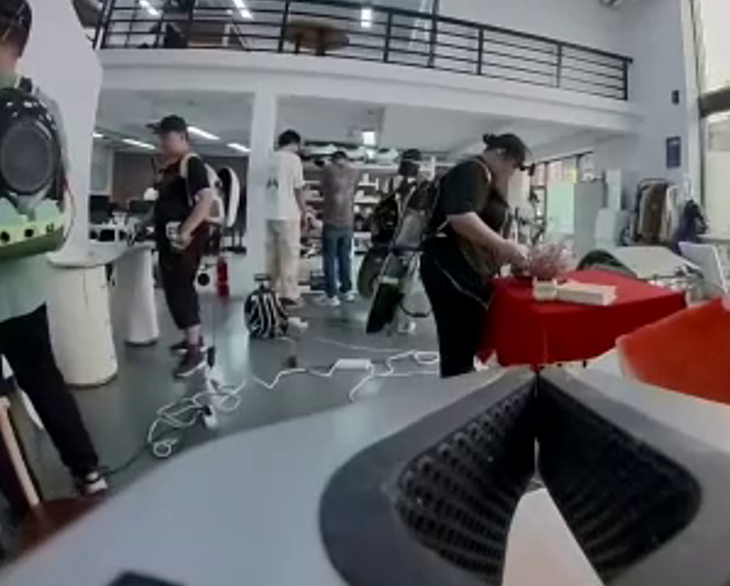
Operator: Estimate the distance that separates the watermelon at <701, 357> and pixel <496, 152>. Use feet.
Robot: 5.3 feet
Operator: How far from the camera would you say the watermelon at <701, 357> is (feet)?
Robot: 0.4 feet
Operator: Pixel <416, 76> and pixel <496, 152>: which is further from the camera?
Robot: pixel <416, 76>
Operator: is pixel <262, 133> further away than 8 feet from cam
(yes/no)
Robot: yes
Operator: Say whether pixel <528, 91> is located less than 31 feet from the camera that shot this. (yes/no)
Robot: yes
